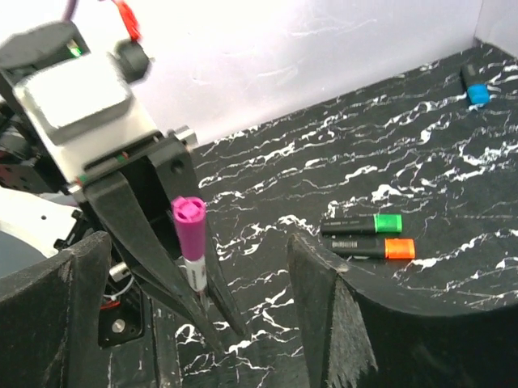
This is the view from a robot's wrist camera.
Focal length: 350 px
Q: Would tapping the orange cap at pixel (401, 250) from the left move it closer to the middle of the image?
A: no
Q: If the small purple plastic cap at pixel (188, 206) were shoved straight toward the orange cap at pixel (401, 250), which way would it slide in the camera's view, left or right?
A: right
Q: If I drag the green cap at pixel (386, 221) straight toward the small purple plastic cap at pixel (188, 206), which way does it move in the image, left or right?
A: left
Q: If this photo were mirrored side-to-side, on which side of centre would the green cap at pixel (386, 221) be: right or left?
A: left
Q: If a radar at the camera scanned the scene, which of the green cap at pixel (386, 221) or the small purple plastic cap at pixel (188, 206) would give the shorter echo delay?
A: the small purple plastic cap
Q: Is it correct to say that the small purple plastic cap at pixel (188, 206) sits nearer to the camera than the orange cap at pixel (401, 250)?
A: yes
